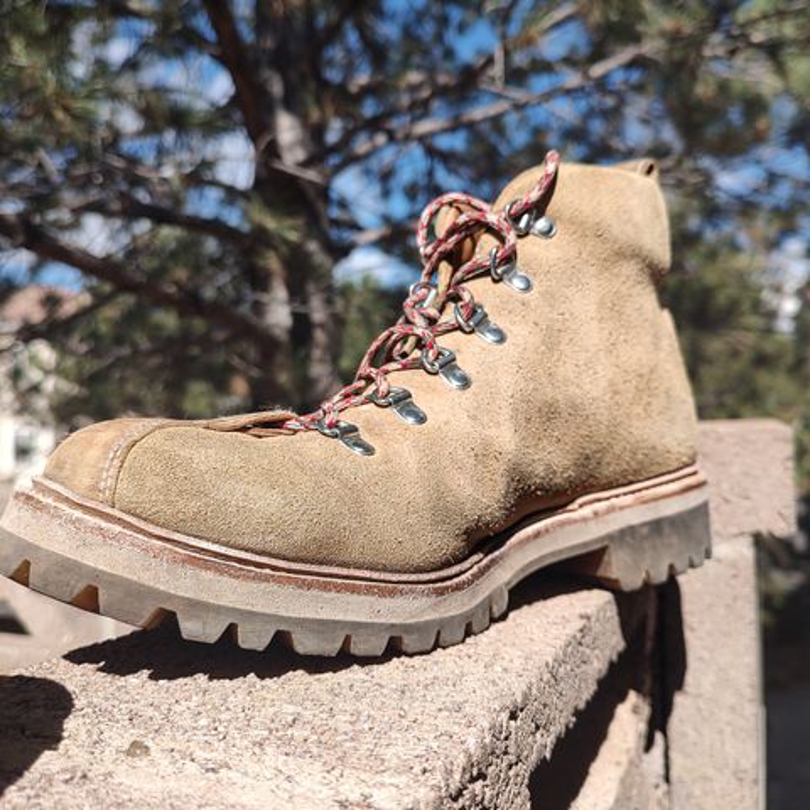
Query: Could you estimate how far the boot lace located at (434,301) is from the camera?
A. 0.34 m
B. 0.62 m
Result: B
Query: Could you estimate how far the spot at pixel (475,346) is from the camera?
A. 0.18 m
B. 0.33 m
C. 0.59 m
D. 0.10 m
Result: C
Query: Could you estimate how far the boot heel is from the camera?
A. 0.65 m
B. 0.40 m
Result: A
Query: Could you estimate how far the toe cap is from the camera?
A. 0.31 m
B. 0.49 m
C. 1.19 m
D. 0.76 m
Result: B
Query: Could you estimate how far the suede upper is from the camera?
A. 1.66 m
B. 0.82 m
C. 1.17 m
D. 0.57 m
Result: D
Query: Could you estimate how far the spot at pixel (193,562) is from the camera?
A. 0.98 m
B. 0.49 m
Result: B
